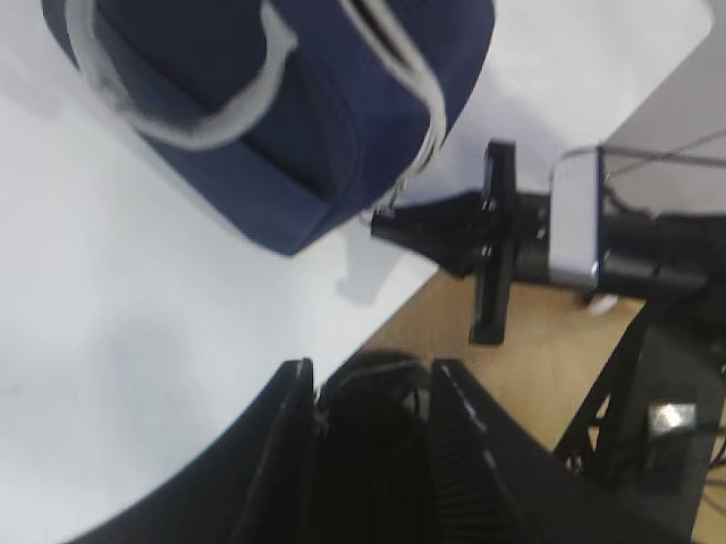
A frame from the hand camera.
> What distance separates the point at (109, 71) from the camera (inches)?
11.5 inches
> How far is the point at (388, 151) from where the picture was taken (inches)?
10.5 inches
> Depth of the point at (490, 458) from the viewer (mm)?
80 millimeters
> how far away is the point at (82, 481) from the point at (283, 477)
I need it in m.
0.335 meters
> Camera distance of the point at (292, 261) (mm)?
424 millimeters
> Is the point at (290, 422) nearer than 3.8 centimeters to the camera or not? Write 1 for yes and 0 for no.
0
